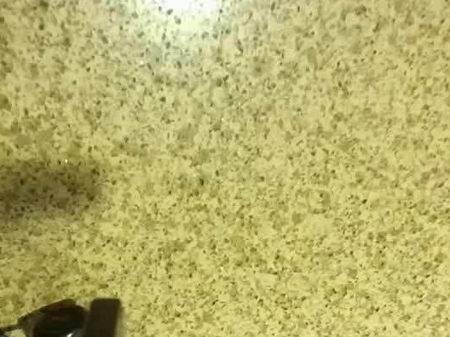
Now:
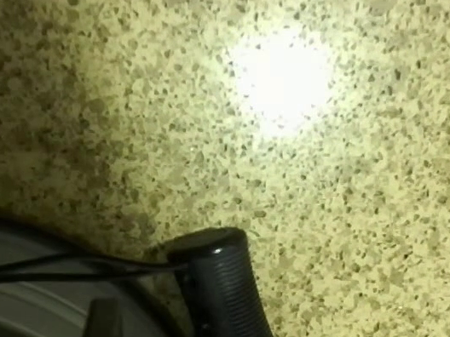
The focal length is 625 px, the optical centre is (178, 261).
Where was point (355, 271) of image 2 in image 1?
[177, 316]
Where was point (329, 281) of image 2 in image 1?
[158, 324]
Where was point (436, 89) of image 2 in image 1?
[231, 189]
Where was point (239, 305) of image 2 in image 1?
out of view
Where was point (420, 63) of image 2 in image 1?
[218, 172]
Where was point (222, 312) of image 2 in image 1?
out of view
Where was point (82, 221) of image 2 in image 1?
out of view
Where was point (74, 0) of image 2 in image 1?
out of view
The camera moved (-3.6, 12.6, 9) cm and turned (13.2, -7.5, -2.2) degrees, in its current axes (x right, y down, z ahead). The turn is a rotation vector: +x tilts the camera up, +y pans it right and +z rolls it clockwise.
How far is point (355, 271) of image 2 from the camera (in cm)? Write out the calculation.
In image 1: (177, 316)
Lens distortion: small
Without the rotation = (177, 316) rotated by (-13.2, 7.5, 2.2) degrees = (256, 470)
Shift in y = 470 - 271 = 199 px
Pixels from centre = 470 - 261 = 209 px
Depth = (focal length * move down - pixels from centre * move ahead) / shift = (625 * 12.6 - 209 * 9) / 199 = (7875 - 1881) / 199 = 5994 / 199 = 30.1 cm
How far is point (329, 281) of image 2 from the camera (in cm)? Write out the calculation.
In image 1: (158, 324)
Lens distortion: small
Without the rotation = (158, 324) rotated by (-13.2, 7.5, 2.2) degrees = (236, 477)
Shift in y = 477 - 281 = 196 px
Pixels from centre = 477 - 261 = 216 px
Depth = (focal length * move down - pixels from centre * move ahead) / shift = (625 * 12.6 - 216 * 9) / 196 = (7875 - 1944) / 196 = 5931 / 196 = 30.3 cm
